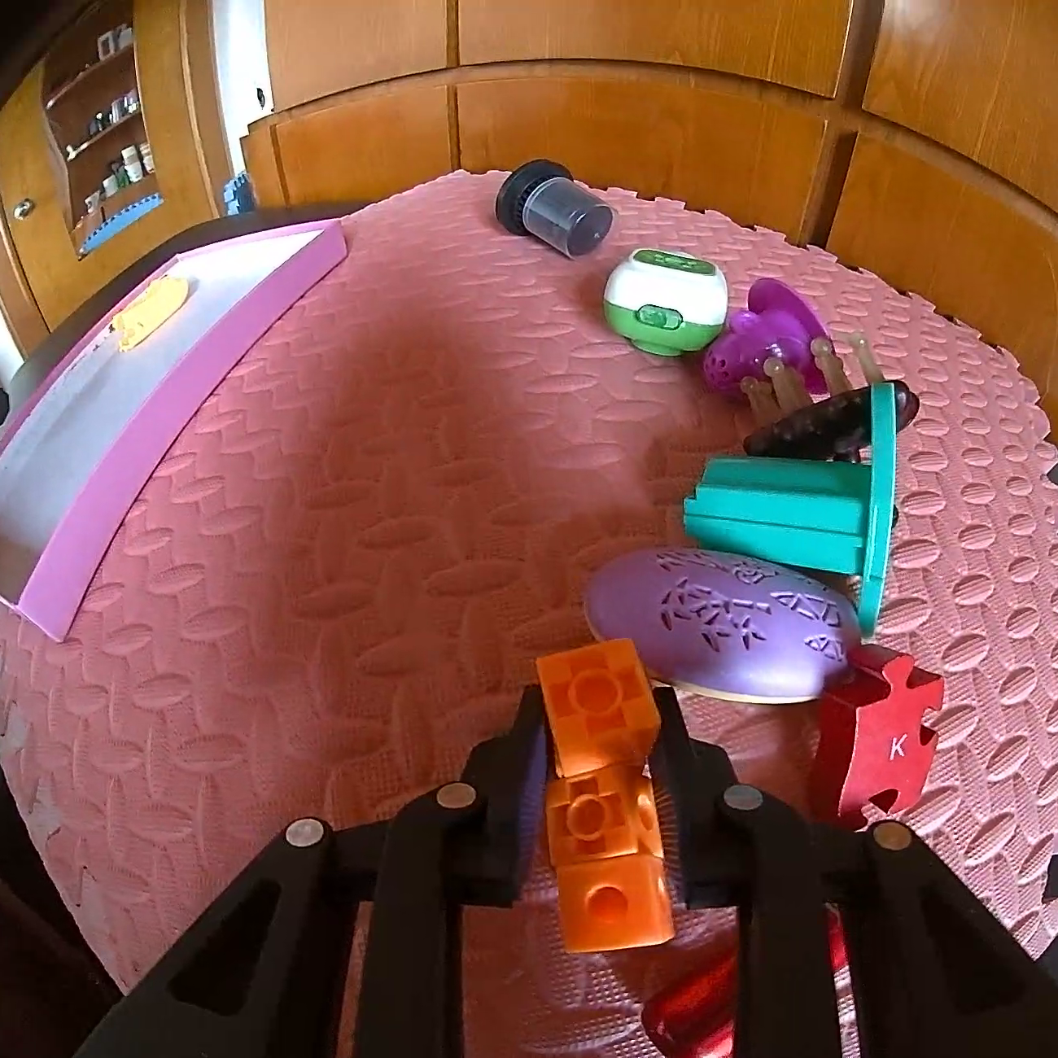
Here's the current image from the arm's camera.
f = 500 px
Q: Which border of the image, right or left, is farther from the lilac oval dish at x=714, y=622?
A: left
Q: Interpolating halfway from the purple toy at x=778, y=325 toward the orange holed brick at x=597, y=692, is the new point to the left or right of where you started?
A: left
Q: Which way, leftward or rightward in the camera's view, must the purple toy be slid to knock into the orange holed brick at x=597, y=692?
A: leftward
Q: Assuming x increases rightward, does the lilac oval dish at x=714, y=622 have a larger x-coordinate than the image's centre pixel?
A: yes
